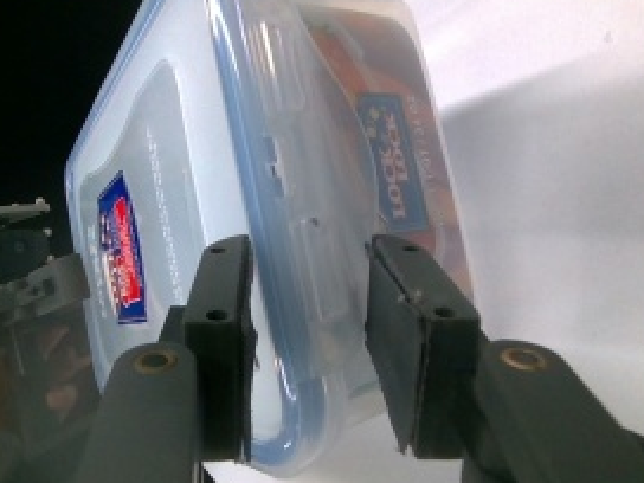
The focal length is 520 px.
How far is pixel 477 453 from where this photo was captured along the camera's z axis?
0.073m

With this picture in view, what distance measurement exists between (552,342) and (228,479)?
0.208 m

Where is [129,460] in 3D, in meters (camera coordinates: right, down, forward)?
(-0.020, 0.023, 0.051)

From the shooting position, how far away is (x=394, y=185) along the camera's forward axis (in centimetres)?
15.1

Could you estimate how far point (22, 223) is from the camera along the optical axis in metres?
0.332

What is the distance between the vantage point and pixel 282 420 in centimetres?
11.6

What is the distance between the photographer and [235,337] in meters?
0.077

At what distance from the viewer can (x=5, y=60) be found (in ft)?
3.659

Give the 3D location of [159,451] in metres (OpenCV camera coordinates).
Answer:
(-0.017, 0.022, 0.053)

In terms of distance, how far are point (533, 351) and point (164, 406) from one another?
0.169 ft

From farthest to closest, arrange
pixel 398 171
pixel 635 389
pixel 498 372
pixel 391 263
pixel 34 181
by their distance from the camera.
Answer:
1. pixel 34 181
2. pixel 398 171
3. pixel 635 389
4. pixel 391 263
5. pixel 498 372

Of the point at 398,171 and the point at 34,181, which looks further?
the point at 34,181

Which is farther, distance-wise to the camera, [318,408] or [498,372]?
[318,408]

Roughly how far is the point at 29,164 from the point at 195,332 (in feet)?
4.133

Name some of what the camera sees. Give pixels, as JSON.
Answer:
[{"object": "lid", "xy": [157, 143]}]

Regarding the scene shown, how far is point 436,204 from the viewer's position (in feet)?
0.537

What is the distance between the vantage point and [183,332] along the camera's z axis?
0.250 feet

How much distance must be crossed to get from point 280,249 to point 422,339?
4.5 cm
